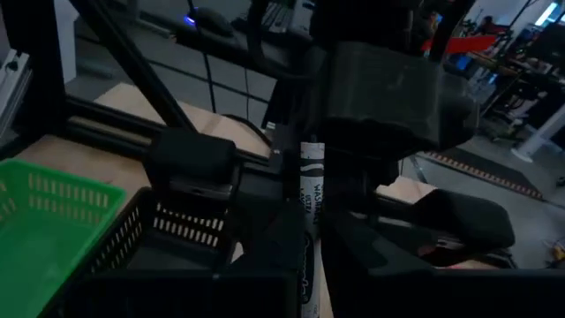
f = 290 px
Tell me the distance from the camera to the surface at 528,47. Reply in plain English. It's about 139.8 inches away.
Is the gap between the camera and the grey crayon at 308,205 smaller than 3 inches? No.
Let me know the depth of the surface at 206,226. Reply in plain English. Maybe 12.4 inches.
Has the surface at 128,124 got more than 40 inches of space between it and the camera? No.
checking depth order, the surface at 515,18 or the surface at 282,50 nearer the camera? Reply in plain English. The surface at 282,50.
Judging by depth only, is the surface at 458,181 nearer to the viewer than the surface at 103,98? No.
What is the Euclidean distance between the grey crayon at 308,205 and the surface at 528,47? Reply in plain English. Roughly 189.1 inches in a straight line.
